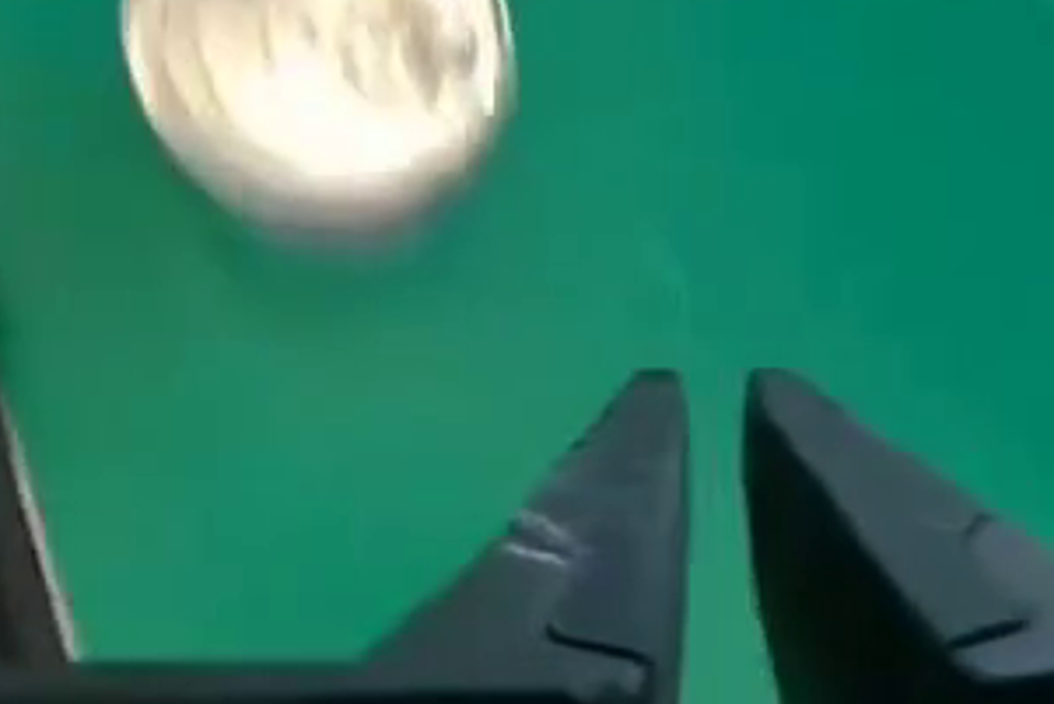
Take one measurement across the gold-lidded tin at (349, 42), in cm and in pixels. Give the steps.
Real size ≈ 9.4 cm
Opposite edges: (124, 42), (509, 42)
Apparent size = 509 − 124 = 385 px
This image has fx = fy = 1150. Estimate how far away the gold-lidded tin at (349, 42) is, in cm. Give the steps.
Depth = focal length × real size / apparent size = 1150 × 9.4 / 385 = 28.1 cm
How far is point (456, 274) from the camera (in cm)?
30.4
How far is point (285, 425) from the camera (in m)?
0.284
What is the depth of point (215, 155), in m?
0.275
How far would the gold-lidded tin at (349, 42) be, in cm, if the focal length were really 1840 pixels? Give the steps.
Depth = focal length × real size / apparent size = 1840 × 9.4 / 385 = 44.9 cm
